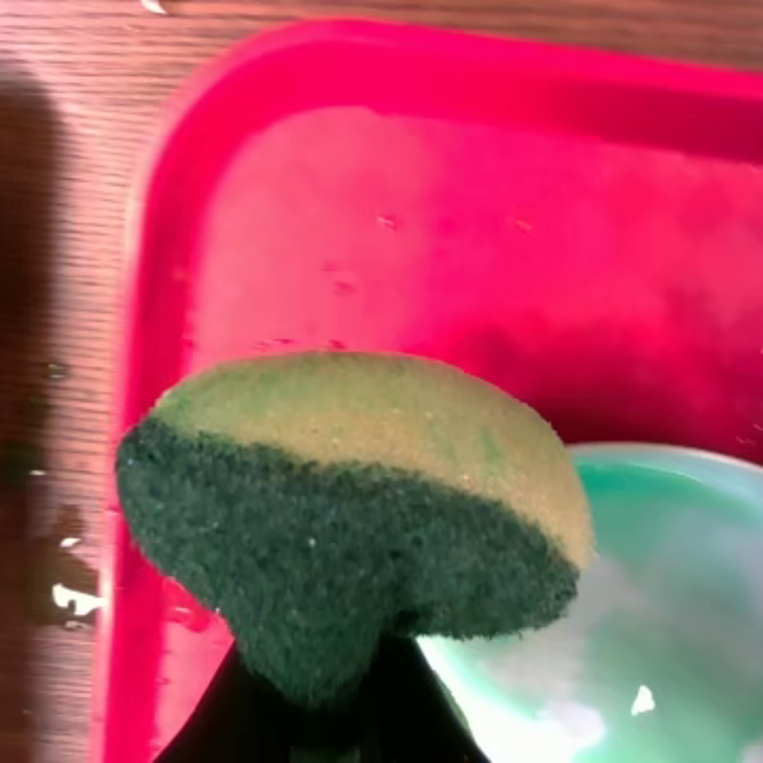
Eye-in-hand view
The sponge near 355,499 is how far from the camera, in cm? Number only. 7.1
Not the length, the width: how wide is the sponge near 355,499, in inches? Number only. 1.9
